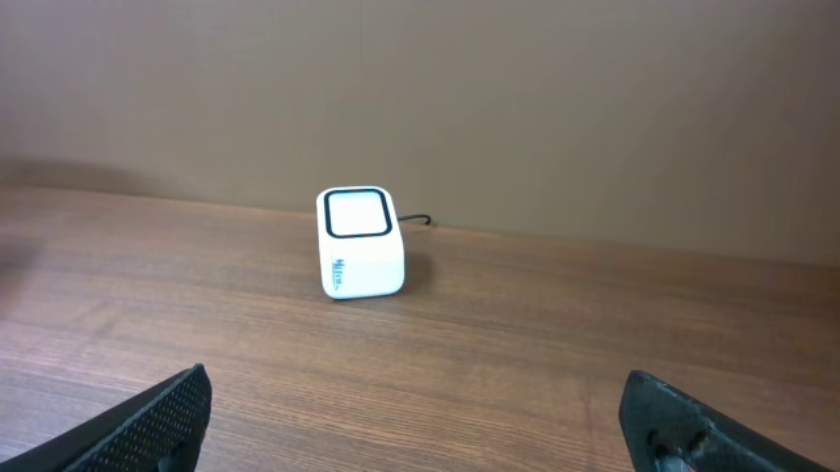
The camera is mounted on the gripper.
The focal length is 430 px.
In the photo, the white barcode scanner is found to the left of the gripper.
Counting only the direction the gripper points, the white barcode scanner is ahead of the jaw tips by 349 millimeters.
